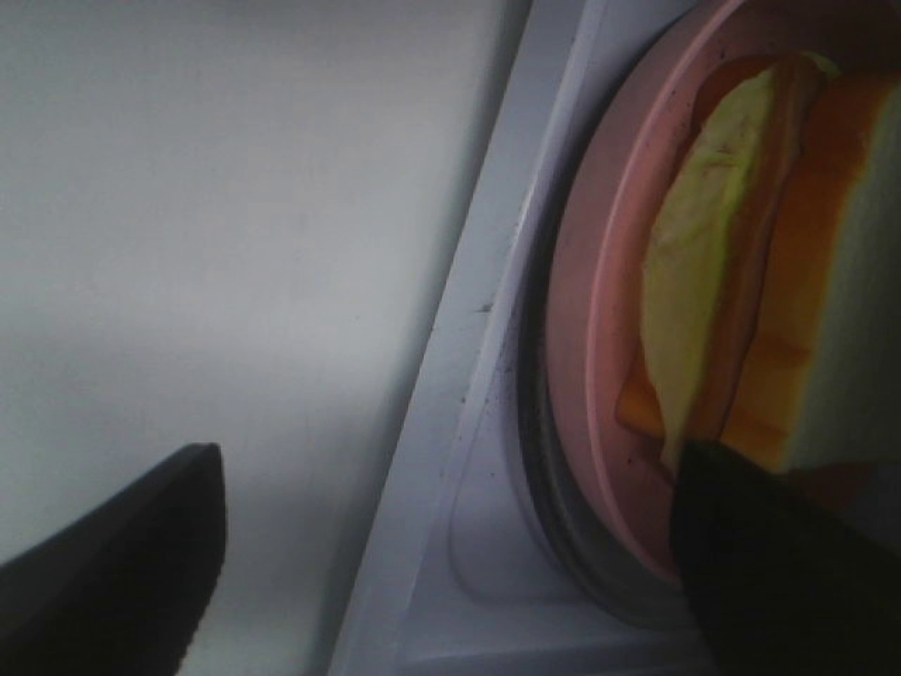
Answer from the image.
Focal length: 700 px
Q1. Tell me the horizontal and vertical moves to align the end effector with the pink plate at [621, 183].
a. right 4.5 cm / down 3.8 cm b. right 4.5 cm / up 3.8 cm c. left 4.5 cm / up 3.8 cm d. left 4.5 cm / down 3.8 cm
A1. b

